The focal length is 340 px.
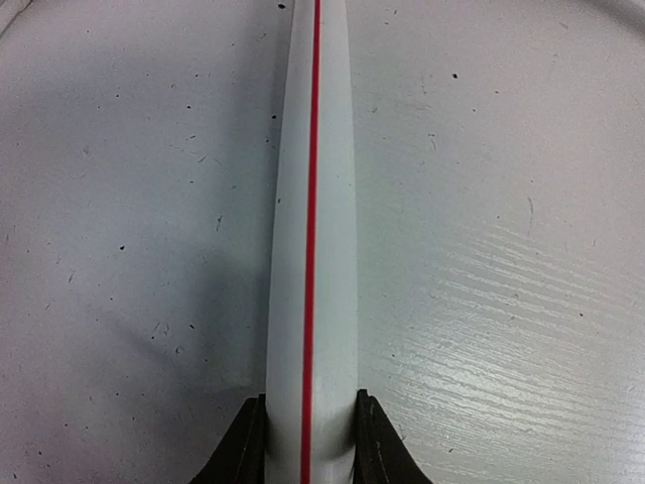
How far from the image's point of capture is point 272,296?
0.328 feet

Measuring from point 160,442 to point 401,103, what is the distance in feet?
0.52

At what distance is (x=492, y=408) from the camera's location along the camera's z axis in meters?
0.09

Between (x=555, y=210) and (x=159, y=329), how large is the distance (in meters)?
0.15

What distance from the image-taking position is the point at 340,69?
5.08 inches

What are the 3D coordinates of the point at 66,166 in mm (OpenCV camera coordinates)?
(-127, -35, 142)

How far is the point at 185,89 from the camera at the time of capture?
0.15m

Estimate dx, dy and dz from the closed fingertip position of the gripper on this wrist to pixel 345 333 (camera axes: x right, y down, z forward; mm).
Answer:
(9, -24, 1)

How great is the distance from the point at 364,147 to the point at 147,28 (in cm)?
16.8

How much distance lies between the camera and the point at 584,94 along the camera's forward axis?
0.418 feet

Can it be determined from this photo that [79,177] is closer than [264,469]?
No

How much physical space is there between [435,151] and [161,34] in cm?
17.2

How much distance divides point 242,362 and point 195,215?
56mm

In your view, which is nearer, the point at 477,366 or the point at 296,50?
the point at 477,366

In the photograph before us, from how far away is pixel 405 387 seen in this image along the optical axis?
0.315 feet

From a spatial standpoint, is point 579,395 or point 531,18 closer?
point 579,395

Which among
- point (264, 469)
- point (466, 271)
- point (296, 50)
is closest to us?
point (264, 469)

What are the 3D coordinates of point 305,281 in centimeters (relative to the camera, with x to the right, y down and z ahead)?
(-0.2, 1.3, 9.6)

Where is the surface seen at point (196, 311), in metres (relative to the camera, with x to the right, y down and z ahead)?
(-0.040, 0.026, 0.111)

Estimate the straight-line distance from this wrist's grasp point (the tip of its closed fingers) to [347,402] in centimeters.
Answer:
1.5

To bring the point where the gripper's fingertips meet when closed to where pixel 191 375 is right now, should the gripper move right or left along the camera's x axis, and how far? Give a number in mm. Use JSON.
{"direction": "left", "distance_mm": 41}

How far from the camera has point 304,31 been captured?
134mm

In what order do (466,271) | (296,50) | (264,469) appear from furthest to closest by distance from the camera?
1. (296,50)
2. (466,271)
3. (264,469)

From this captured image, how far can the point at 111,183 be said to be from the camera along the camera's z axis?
13.4 centimetres

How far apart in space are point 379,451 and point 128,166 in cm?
14.3

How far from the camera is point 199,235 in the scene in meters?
0.12

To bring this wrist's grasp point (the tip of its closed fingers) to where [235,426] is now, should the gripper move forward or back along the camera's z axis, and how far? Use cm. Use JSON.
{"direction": "back", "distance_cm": 1.7}
